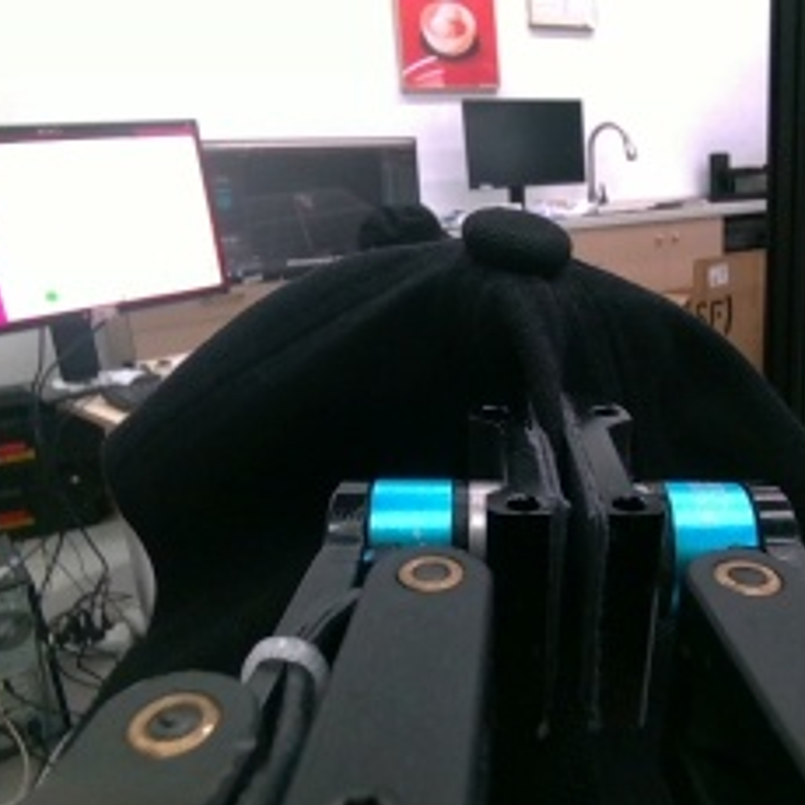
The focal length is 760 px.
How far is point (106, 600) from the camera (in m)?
1.98
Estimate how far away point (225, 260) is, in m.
1.75
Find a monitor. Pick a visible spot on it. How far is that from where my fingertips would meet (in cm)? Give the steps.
Where the fingertips would meet: pixel (534, 469), depth ≈ 11.4 cm
Monitor: pixel (29, 222), depth ≈ 139.7 cm
Forward = object depth − fingertip depth = 139.7 − 11.4 = 128.3 cm
Right of the fingertips ≈ -82.3 cm
Down from the fingertips ≈ -37.2 cm
Distance = √(forward² + right² + down²) = √(128.3² + (-82.3)² + (-37.2)²) = 156.9 cm
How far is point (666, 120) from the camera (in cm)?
373.8
